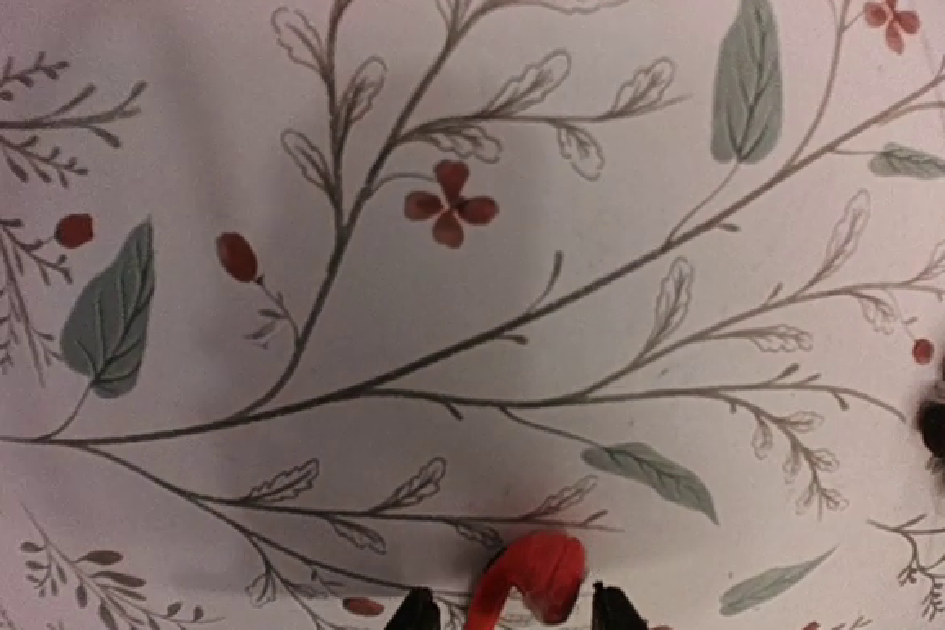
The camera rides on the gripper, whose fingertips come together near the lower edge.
[request] lateral delta fingertips to the small red earbud
[reply] 0.2in to the right
[request] How much distance separates the camera from the small red earbud?
Options: 7.1in | 3.6in
[reply] 3.6in
